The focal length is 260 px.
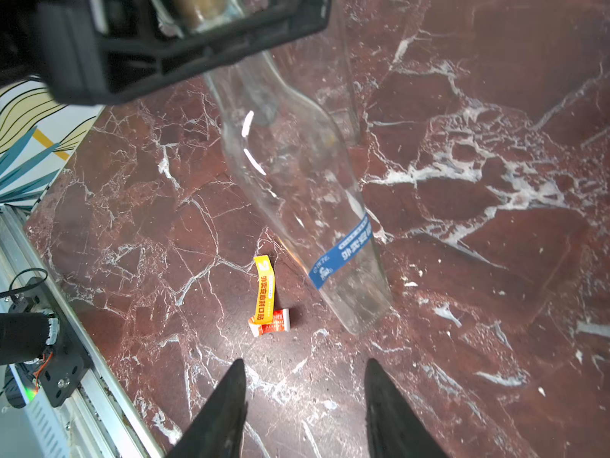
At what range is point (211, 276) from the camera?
1.108 feet

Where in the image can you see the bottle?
[300, 178]

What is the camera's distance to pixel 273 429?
273 mm

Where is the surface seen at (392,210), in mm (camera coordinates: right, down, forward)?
(97, -20, 288)

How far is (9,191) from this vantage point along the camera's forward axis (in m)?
0.514

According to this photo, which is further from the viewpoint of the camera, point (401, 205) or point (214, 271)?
point (214, 271)

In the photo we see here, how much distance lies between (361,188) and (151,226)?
12.35 inches

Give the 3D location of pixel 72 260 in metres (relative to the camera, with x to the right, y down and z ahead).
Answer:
(-0.388, 0.048, 0.425)

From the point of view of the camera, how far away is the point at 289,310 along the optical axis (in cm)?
29.6

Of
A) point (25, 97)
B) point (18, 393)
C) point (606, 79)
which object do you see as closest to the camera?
point (606, 79)

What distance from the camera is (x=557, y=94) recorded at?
26.5 centimetres

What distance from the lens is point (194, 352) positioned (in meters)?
0.320

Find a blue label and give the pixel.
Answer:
(341, 254)

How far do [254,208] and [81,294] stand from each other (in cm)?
31.3

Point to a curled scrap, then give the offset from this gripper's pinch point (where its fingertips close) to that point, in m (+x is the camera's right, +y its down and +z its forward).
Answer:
(266,297), offset (-0.045, 0.024, 0.206)

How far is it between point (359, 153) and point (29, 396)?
57.1cm

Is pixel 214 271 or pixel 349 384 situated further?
pixel 214 271

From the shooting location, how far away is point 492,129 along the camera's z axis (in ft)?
0.906

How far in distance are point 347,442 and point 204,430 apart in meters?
0.244

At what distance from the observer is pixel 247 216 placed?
34.2cm
